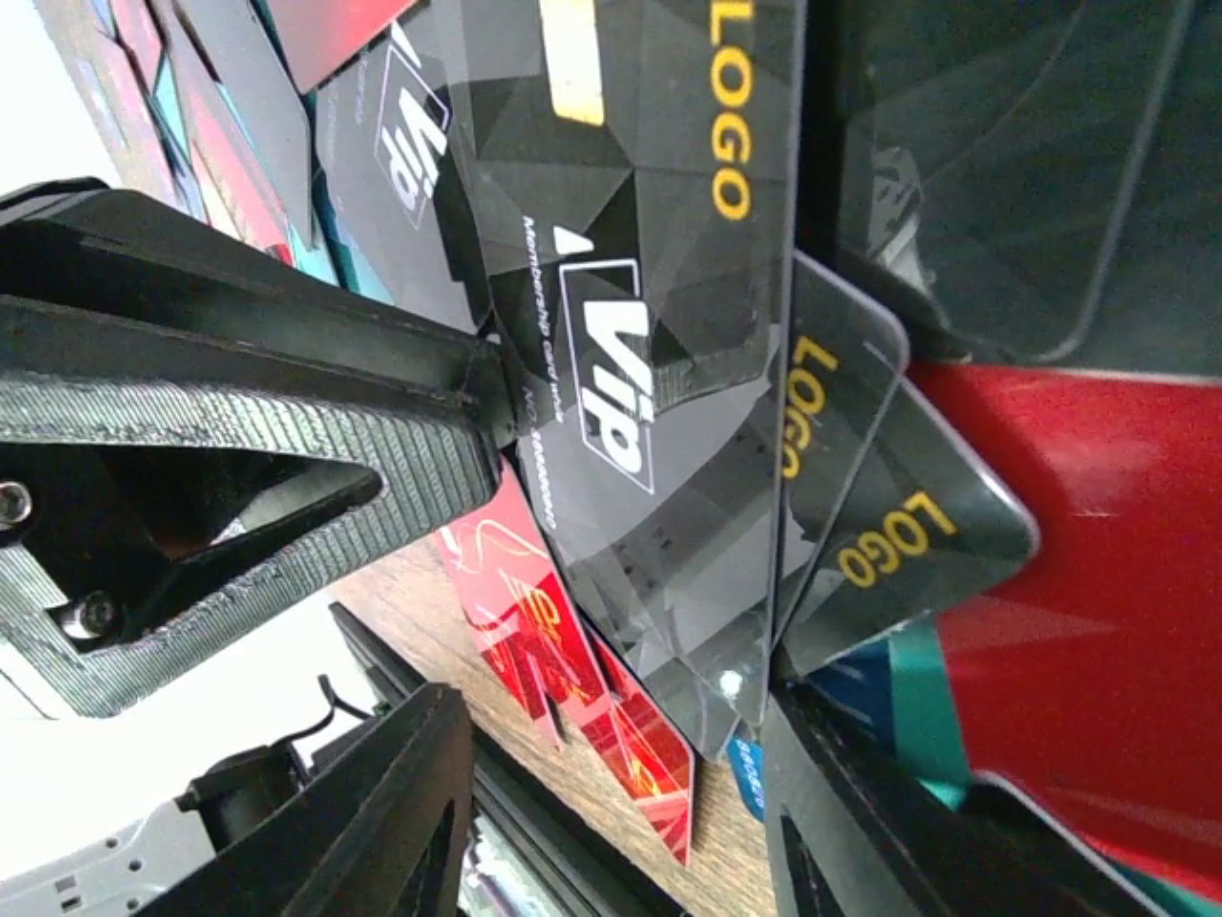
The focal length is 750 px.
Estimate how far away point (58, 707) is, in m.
0.11
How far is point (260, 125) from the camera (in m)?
0.18
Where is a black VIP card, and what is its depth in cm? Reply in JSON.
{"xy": [930, 530], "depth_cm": 6.0}
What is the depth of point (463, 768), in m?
0.10
